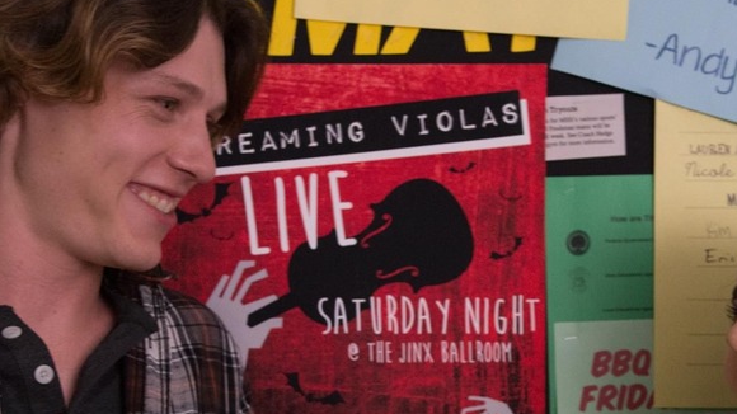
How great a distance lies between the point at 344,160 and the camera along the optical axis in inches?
49.4

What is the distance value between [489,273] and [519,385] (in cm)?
13

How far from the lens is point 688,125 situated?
123 centimetres

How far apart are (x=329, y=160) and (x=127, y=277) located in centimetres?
25

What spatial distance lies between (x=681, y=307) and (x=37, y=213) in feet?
2.22

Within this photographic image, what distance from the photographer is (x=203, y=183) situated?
3.88ft

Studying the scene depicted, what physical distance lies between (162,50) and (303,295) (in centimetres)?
34

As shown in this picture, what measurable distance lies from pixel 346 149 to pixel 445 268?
17cm

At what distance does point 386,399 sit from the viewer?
1238mm

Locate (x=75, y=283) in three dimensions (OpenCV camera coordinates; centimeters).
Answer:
(-28, 7, 109)

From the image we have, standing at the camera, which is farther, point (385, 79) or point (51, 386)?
point (385, 79)

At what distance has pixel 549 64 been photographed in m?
1.24

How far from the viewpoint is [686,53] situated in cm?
123

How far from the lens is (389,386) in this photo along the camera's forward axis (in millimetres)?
1239

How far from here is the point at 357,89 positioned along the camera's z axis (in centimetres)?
125

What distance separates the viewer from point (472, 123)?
124cm

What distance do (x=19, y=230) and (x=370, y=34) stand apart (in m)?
0.43

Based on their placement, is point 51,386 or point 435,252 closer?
point 51,386

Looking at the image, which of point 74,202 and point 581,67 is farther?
point 581,67

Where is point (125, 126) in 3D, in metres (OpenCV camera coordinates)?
(-0.22, -0.07, 1.03)

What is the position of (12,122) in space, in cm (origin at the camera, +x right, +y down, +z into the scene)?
(-33, -8, 106)
